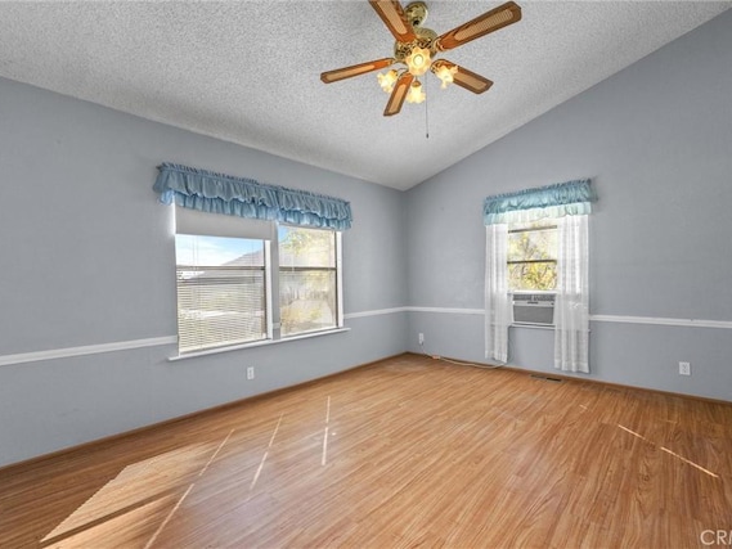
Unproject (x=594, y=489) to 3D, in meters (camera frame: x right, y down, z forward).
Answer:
(1.35, 1.27, 2.15)

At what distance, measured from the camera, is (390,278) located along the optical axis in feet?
18.4

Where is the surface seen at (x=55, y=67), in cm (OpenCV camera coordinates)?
(-212, -142, 244)

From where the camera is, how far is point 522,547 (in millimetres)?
1710

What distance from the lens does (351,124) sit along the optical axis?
12.5 ft

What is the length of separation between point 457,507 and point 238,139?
3.63 meters

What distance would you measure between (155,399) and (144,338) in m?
0.54

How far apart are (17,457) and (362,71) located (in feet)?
11.5

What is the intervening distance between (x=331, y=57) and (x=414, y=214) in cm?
317

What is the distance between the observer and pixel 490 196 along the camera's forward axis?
4921mm

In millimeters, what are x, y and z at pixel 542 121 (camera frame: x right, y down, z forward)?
(2186, -1905, 4518)

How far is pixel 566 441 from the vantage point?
9.13 feet

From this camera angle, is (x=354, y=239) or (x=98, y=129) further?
(x=354, y=239)

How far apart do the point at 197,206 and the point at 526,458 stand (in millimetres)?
3380

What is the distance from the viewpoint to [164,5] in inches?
86.1

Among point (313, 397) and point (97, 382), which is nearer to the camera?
point (97, 382)

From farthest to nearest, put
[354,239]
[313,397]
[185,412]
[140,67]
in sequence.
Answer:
1. [354,239]
2. [313,397]
3. [185,412]
4. [140,67]

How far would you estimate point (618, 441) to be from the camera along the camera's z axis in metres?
2.77

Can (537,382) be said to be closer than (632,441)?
No

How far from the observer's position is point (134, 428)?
2973mm

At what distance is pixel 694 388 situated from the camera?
3601mm

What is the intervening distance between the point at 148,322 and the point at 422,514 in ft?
8.57

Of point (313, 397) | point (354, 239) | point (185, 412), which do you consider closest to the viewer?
point (185, 412)
